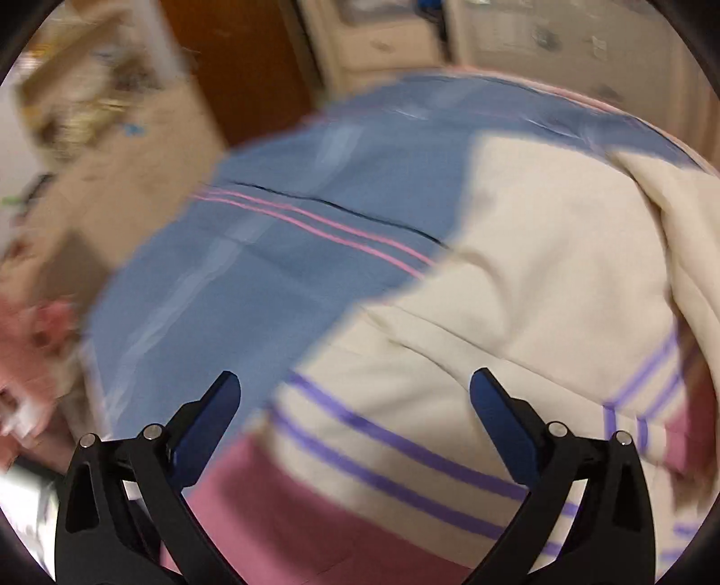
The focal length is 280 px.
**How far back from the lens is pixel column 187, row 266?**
28.5 cm.

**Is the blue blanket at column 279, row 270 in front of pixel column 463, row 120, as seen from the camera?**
Yes

